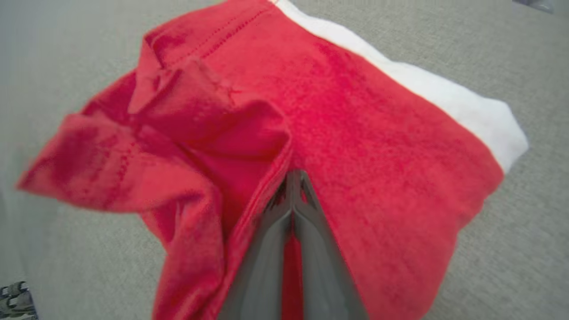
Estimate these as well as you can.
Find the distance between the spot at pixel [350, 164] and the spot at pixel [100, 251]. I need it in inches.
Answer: 6.7 inches
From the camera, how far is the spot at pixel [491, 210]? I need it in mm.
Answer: 107 millimeters
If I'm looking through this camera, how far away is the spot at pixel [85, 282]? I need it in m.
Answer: 0.136 meters
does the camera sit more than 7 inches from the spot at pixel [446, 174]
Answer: no
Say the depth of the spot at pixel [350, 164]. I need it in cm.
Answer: 11.8 centimeters
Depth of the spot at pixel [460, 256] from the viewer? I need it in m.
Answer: 0.102 meters
